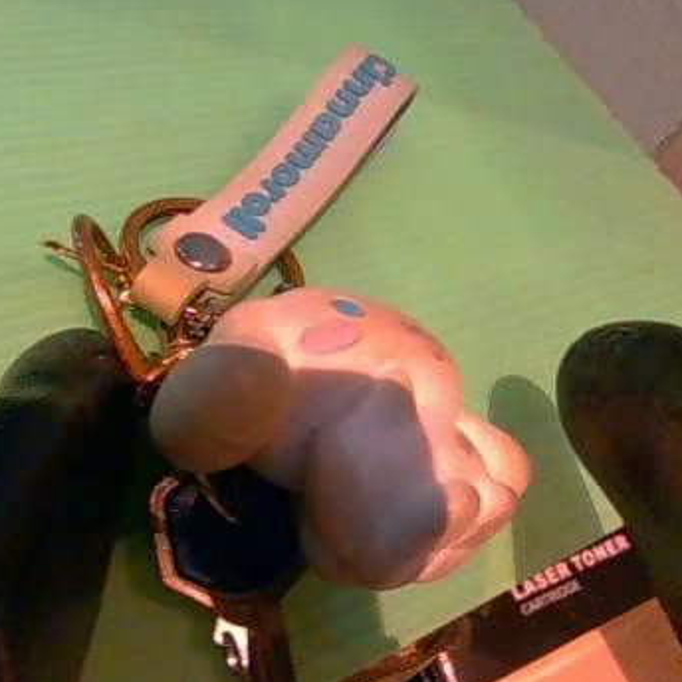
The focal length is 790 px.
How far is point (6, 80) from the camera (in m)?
0.131
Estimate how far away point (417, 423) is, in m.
0.089
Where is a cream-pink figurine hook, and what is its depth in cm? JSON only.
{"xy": [320, 387], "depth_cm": 9.0}
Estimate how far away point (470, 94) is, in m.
0.170
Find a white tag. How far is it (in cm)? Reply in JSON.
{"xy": [211, 252], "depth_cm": 11.0}
